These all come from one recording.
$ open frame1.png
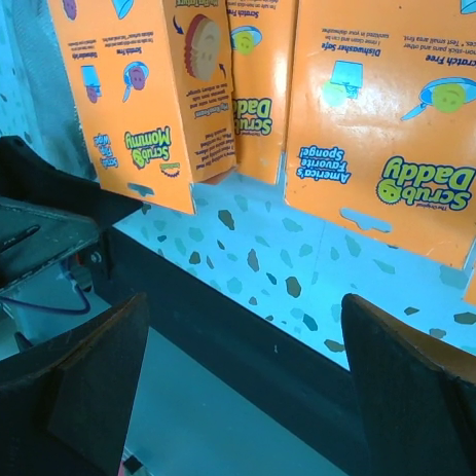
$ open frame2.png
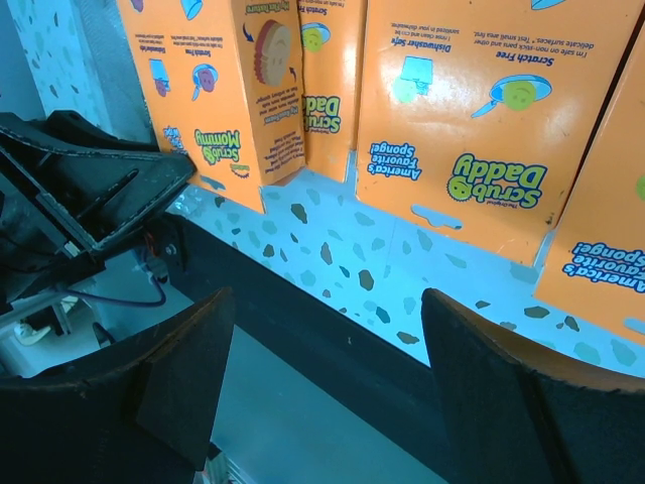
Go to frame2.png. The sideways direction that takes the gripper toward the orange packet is left.
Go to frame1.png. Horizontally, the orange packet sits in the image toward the left.
